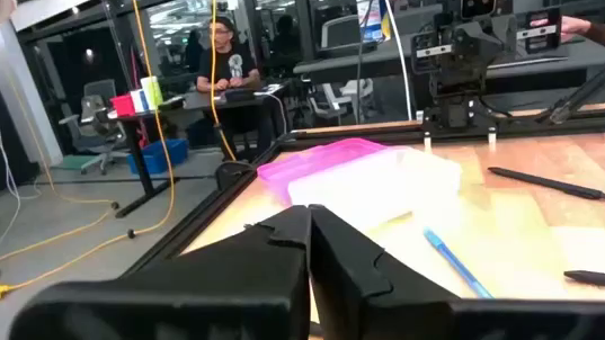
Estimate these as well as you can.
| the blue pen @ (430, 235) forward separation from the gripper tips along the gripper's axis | 265 millimeters |
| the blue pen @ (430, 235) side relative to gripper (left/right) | Right |
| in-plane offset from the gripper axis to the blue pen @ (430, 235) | Right: 178 millimeters and down: 165 millimeters |
